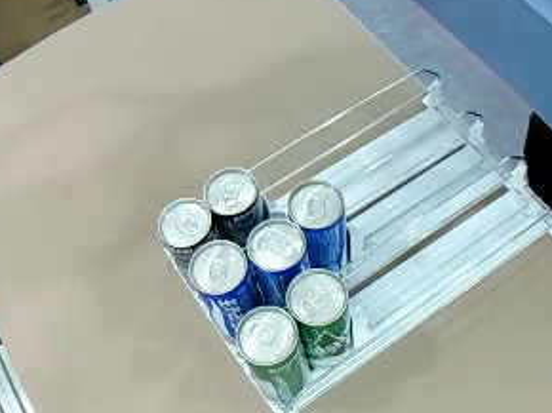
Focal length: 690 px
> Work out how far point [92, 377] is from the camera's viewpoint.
71.1 cm
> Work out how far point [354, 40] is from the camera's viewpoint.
89.7 cm
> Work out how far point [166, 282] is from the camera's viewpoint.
75.4 cm
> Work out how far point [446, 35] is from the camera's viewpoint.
205.5 cm
